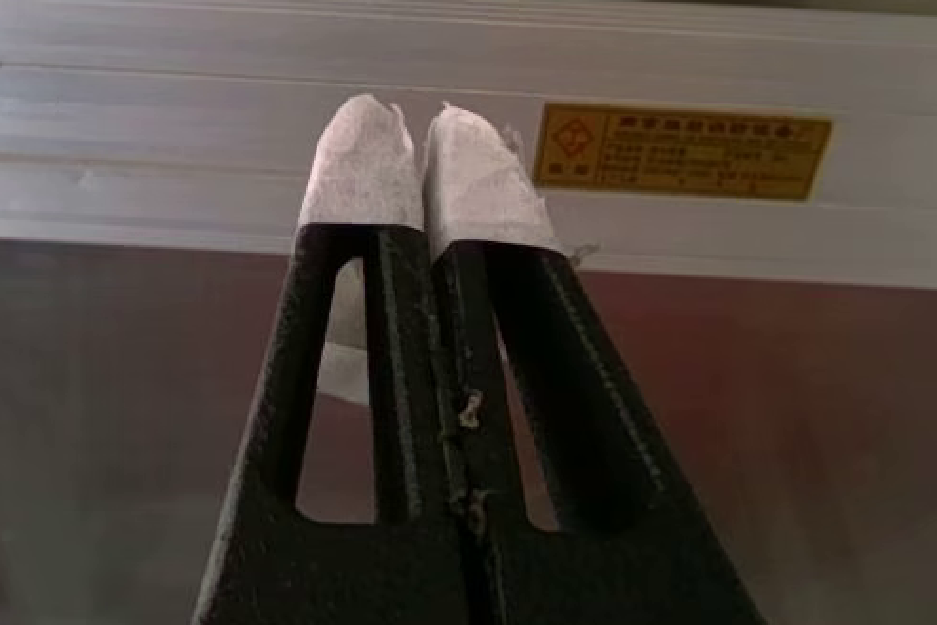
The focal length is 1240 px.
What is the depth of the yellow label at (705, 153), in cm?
40.2
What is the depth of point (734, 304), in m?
0.442
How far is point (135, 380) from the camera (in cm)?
49.3
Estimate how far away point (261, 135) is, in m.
0.410
